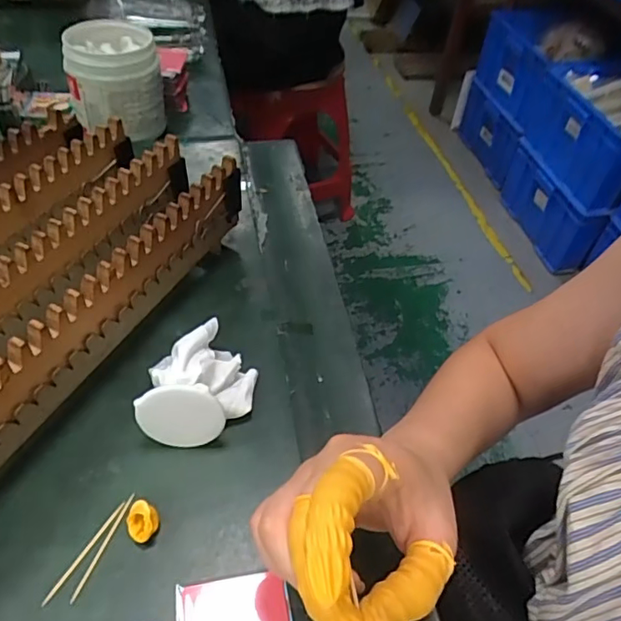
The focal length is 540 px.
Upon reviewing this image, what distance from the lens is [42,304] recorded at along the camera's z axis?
370 mm

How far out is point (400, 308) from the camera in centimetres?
146.7

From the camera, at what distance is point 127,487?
32.7 centimetres

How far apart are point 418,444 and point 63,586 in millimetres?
208

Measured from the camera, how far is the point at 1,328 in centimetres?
34.7

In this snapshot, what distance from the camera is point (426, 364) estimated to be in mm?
1354

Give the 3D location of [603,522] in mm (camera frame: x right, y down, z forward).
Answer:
(140, 102, 261)

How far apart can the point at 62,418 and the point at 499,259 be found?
1.53 meters

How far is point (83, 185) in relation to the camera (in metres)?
0.44

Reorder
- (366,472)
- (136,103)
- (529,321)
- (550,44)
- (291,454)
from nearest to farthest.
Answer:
(366,472) → (291,454) → (529,321) → (136,103) → (550,44)

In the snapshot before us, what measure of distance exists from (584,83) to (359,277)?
0.84 m

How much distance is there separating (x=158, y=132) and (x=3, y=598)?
0.49 m

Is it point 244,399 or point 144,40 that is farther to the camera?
point 144,40

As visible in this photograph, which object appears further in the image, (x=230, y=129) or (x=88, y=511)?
(x=230, y=129)

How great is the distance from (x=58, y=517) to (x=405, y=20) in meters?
2.76

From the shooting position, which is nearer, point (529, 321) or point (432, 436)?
point (432, 436)

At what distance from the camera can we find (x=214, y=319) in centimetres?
38.1

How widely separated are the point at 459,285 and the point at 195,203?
1287 millimetres

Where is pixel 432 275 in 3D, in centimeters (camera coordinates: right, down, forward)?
(36.0, -10.2, 160.2)

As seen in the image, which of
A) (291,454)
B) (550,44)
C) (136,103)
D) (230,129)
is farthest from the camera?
(550,44)

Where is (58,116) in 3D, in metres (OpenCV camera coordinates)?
(-0.212, -0.163, 0.457)

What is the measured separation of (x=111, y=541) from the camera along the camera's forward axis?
304 millimetres

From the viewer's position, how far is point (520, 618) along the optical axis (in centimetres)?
33.8
